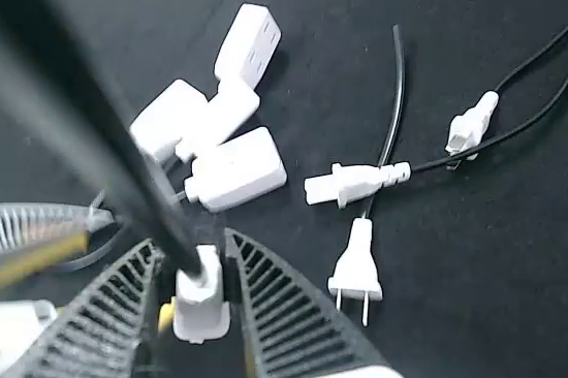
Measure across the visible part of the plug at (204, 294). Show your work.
Actual size ~ 1.2 cm
Endpoints: (176, 294), (223, 294)
Apparent size = 223 - 176 = 47 px
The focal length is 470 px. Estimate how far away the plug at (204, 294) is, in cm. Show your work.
Distance from the camera = focal length * actual size / apparent size = 470 * 1.2 / 47 = 12.0 cm
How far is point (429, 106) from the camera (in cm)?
26.3
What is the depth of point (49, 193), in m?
0.321
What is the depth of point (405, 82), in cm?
27.5
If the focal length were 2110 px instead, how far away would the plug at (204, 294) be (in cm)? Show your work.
Distance from the camera = focal length * actual size / apparent size = 2110 * 1.2 / 47 = 53.9 cm
